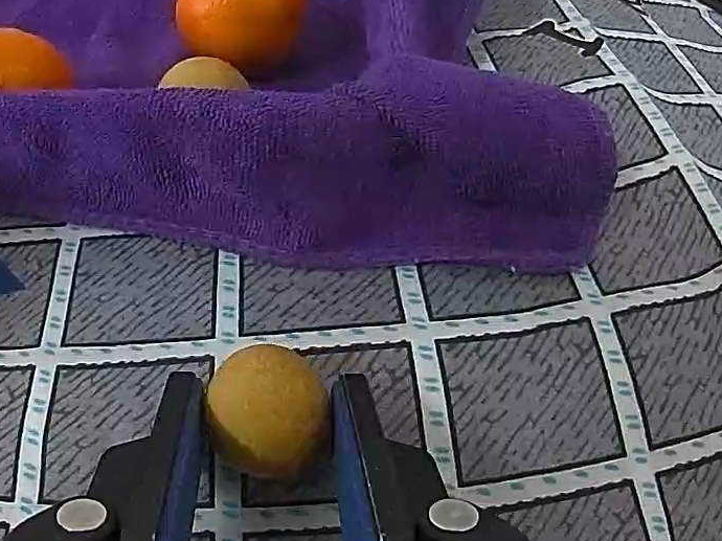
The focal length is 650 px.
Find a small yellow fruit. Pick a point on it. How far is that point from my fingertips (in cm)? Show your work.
Where the fingertips would meet: at (272, 407), depth ≈ 12.9 cm
Small yellow fruit: at (268, 406), depth ≈ 10.8 cm
Ahead = object depth − fingertip depth = 10.8 − 12.9 = -2.1 cm
Right of the fingertips ≈ -0.1 cm
Down from the fingertips ≈ -0.6 cm
Total distance = √(ahead² + right² + down²) = √((-2.1)² + (-0.1)² + (-0.6)²) = 2.2 cm
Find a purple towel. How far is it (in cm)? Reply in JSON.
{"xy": [385, 152], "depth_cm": 13.7}
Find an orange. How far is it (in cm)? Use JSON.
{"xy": [240, 5], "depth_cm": 17.9}
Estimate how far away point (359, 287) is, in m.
0.148
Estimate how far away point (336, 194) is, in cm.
14.4
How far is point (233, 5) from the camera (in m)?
0.179
